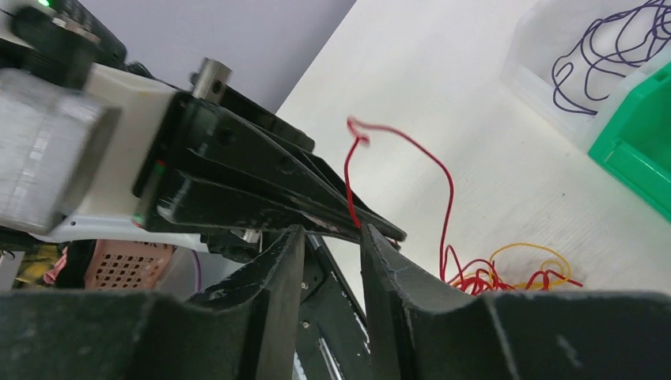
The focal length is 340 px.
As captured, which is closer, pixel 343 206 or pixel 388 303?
pixel 388 303

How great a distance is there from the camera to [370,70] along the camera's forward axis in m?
0.548

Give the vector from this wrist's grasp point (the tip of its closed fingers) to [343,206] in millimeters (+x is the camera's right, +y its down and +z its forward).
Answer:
(7, -9, 27)

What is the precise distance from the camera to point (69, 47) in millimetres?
96

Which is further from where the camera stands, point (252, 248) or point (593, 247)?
point (252, 248)

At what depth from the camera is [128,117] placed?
5.00 inches

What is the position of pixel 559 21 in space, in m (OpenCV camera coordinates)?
(0.211, -0.158, 0.316)

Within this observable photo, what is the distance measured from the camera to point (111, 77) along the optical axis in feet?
0.380

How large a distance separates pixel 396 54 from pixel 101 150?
477mm

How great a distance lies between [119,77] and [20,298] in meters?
0.109

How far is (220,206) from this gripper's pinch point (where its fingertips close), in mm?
49

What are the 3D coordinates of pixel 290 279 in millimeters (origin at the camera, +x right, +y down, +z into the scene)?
(-12, 24, 93)

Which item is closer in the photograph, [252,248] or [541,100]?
[541,100]

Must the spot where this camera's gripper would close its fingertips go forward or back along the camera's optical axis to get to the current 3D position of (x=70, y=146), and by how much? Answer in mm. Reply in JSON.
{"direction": "back", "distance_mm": 54}

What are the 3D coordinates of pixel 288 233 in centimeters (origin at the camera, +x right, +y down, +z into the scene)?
(-1.7, 1.6, 12.7)

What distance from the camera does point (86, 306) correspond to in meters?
0.034

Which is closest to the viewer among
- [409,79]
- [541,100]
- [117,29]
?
[541,100]

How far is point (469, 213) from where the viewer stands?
37.2 centimetres

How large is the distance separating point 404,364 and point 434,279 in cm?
3.1

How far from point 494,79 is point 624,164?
0.179 metres

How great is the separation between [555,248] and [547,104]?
0.131m

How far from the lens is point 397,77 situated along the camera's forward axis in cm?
50.5

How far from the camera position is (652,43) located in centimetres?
29.2

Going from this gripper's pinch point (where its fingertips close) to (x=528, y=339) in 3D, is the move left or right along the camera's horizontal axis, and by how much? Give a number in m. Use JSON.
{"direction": "right", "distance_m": 0.020}

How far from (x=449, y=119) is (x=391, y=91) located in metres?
0.116

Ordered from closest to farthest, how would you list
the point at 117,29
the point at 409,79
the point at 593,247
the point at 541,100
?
1. the point at 593,247
2. the point at 541,100
3. the point at 409,79
4. the point at 117,29

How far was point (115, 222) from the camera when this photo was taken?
16.25 inches
